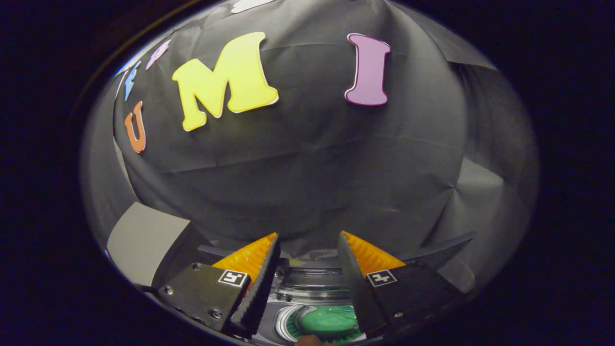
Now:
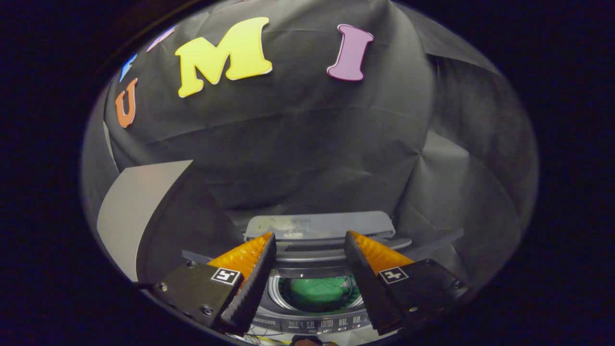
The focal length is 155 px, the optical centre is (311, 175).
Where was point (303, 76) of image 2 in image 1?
[315, 102]
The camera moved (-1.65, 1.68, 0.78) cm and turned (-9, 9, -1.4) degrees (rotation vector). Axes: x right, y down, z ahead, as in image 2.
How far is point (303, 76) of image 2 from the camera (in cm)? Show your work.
Match in image 1: (315, 102)
Lens distortion: too large to triangulate
Depth by eye ≈ 33.0 cm
